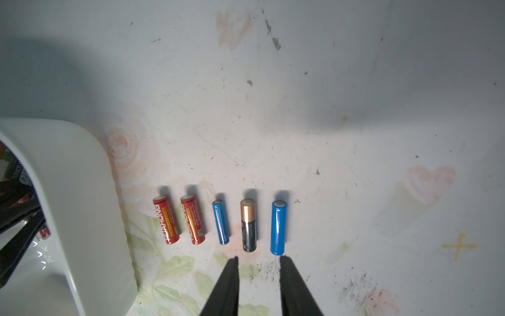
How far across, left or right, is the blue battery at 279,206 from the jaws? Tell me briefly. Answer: 2.3cm right, roughly.
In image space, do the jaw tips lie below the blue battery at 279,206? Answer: Yes.
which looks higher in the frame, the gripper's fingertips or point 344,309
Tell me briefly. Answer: In the frame, the gripper's fingertips appear higher than point 344,309.
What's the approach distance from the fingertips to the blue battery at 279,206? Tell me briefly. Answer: 6.3cm forward.
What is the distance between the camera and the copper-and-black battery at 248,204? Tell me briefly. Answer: I'd estimate 16.2cm.
